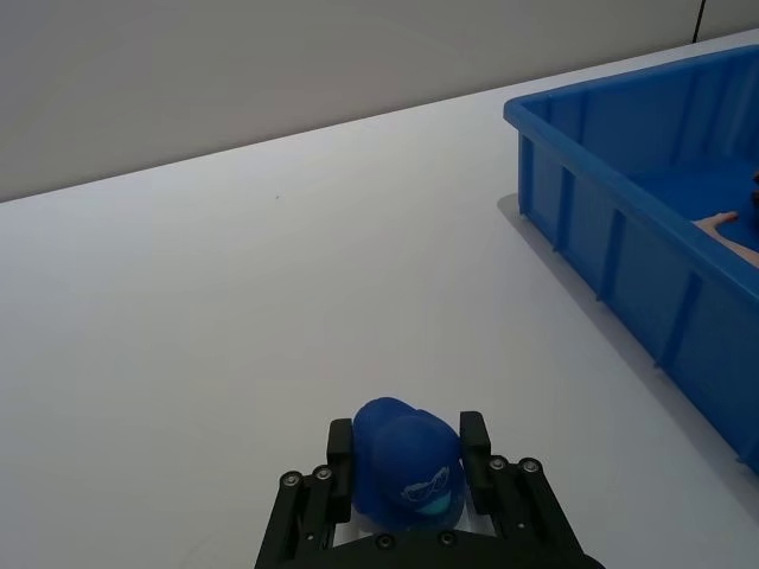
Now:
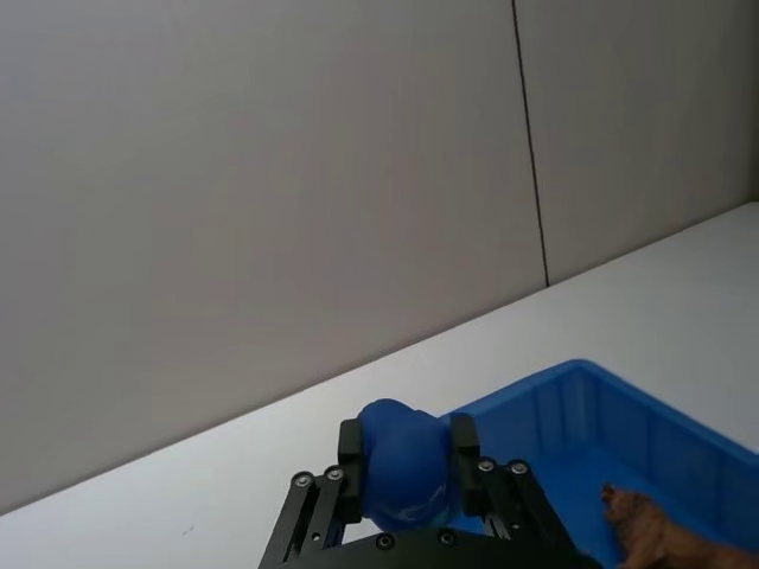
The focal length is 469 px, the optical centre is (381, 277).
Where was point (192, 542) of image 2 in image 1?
[281, 197]
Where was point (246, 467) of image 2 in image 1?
[333, 153]
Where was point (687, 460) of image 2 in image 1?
out of view
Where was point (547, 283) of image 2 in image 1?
[694, 39]
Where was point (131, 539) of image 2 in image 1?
[220, 191]
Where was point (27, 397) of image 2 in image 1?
[117, 46]
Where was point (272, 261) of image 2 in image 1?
out of view
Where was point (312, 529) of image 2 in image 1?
on the gripper
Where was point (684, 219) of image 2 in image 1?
out of view
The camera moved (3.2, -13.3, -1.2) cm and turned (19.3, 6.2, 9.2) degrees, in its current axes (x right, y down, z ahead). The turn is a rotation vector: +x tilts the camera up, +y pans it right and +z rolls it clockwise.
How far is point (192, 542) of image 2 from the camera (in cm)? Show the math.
In image 1: (281, 197)
Lens distortion: small
Without the rotation = (281, 197) rotated by (-19.3, -6.2, -9.2) degrees = (226, 378)
Disparity in y = 378 − 542 = -164 px
Pixels from centre = 378 − 277 = 101 px
Depth = (focal length × move down − pixels from centre × move ahead) / disparity = (469 × (-13.3) − 101 × (-1.2)) / (-164) = (-6237.7 − (-121.2)) / (-164) = -6116.5 / (-164) = 37.3 cm
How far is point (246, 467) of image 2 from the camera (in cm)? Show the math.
In image 1: (333, 153)
Lens distortion: small
Without the rotation = (333, 153) rotated by (-19.3, -6.2, -9.2) degrees = (276, 326)
Disparity in y = 326 − 467 = -141 px
Pixels from centre = 326 − 277 = 49 px
Depth = (focal length × move down − pixels from centre × move ahead) / disparity = (469 × (-13.3) − 49 × (-1.2)) / (-141) = (-6237.7 − (-58.8)) / (-141) = -6178.9 / (-141) = 43.8 cm
